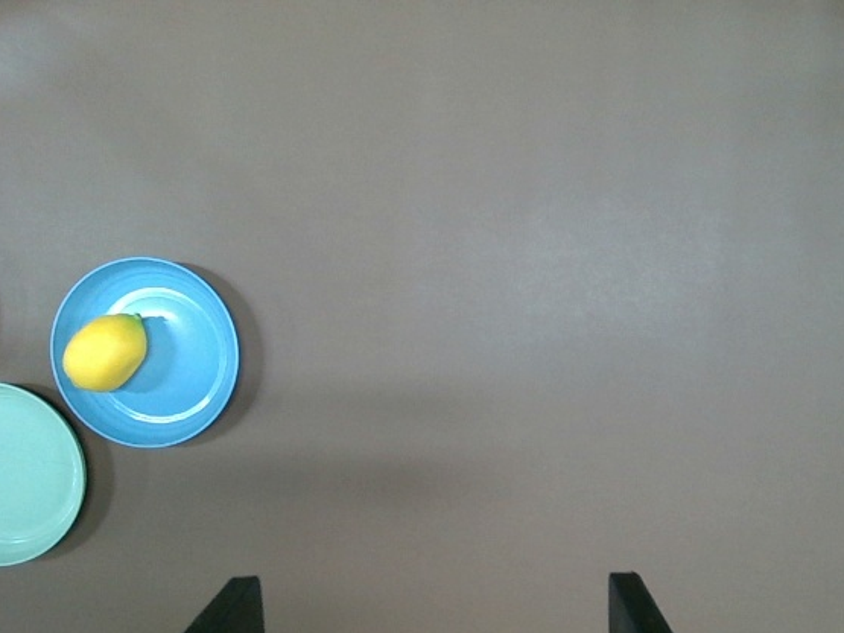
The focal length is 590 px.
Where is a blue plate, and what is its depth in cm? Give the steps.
Position in the image: (180, 388)
Edge pixels: (144, 257), (144, 446)
Size in the image = 446 - 257 = 189 px
Physical size ≈ 19.8 cm
Distance = focal length * physical size / size in the image = 590 * 19.8 / 189 = 61.8 cm
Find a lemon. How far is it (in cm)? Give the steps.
Position in the image: (105, 350)
Edge pixels: (104, 315), (104, 390)
Size in the image = 390 - 315 = 75 px
Physical size ≈ 7.5 cm
Distance = focal length * physical size / size in the image = 590 * 7.5 / 75 = 59.0 cm
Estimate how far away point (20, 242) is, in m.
0.631
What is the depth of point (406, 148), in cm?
61.0
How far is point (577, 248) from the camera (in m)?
0.612
